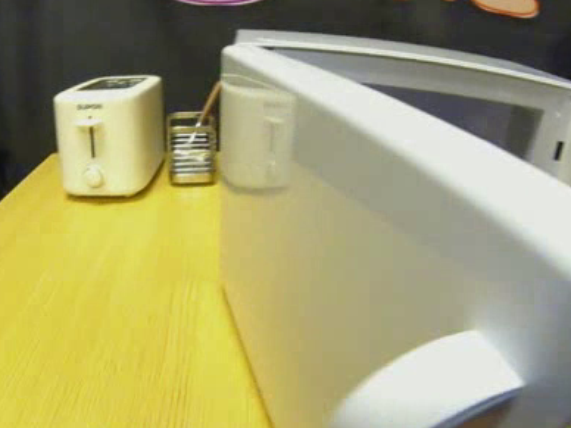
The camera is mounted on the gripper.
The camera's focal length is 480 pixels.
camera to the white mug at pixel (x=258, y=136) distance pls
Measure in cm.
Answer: 26.3
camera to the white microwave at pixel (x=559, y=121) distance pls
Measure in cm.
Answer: 38.8
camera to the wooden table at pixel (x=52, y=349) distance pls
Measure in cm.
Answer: 32.2
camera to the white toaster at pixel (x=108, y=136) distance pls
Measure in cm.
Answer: 54.7
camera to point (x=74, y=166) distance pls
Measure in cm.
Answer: 56.0
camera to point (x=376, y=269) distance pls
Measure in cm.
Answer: 15.1
